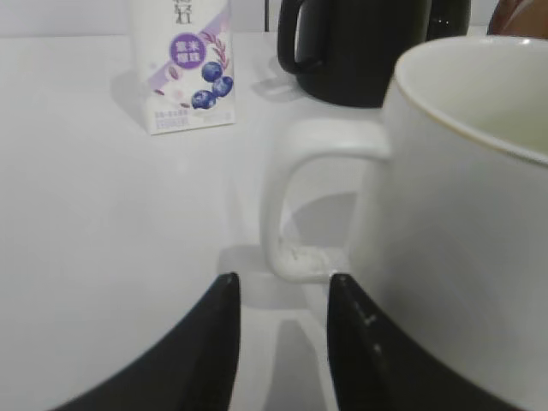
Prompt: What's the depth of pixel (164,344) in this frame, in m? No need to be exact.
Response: 0.08 m

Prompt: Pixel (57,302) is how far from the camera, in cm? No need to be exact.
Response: 15 cm

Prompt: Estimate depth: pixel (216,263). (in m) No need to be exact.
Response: 0.17 m

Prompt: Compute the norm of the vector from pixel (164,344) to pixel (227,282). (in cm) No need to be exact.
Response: 3 cm

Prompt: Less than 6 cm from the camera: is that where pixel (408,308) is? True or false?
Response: False

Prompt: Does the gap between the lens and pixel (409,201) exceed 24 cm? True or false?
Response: False

